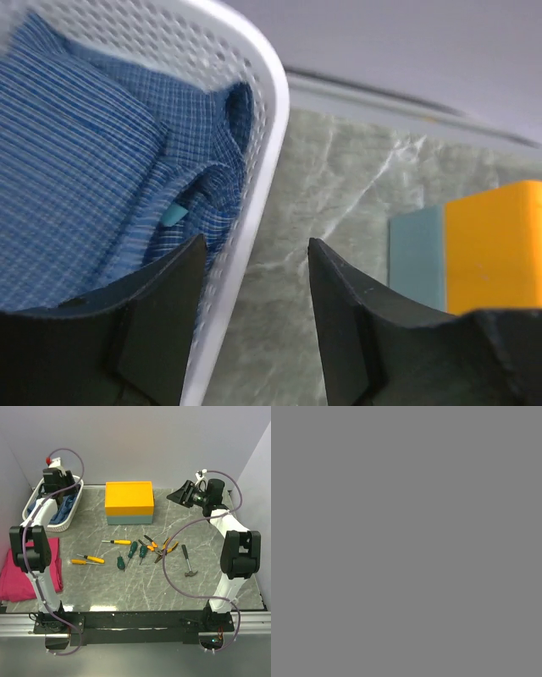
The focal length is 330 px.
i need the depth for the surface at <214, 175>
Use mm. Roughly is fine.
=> Depth: 239 millimeters.
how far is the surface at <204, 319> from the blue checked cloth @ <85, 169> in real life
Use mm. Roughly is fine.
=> The distance is about 132 millimeters.
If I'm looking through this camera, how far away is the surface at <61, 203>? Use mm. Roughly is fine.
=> Close to 219 millimeters.
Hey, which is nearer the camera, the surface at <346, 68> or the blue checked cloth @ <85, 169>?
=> The blue checked cloth @ <85, 169> is the nearer one.
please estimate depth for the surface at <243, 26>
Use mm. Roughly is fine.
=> 232 millimeters, roughly.
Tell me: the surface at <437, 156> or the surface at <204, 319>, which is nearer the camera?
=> The surface at <204, 319> is in front.
